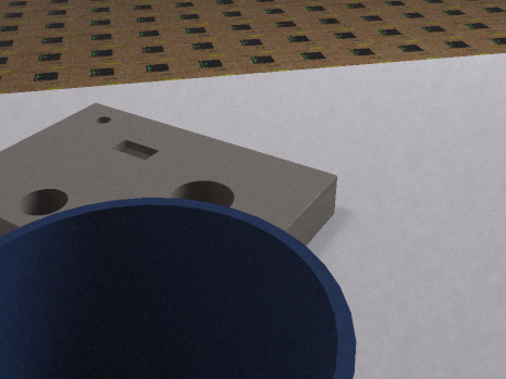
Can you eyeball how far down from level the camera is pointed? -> 33 degrees
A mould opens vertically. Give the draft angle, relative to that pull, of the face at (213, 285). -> 9 degrees
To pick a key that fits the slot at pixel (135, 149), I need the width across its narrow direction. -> 1 cm
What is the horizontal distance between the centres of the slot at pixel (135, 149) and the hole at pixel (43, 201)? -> 5 cm
